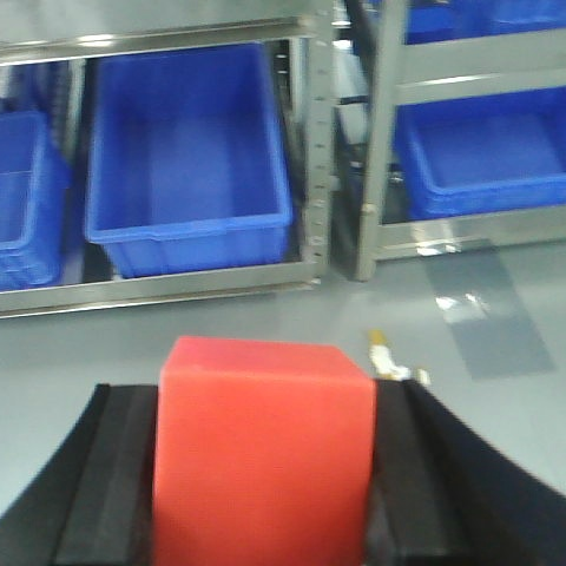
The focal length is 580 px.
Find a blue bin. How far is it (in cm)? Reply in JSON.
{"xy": [188, 195], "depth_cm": 132.3}
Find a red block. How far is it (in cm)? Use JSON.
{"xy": [267, 423], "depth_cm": 9.5}
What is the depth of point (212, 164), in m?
1.356
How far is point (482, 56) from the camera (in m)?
0.842
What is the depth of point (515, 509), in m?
0.073
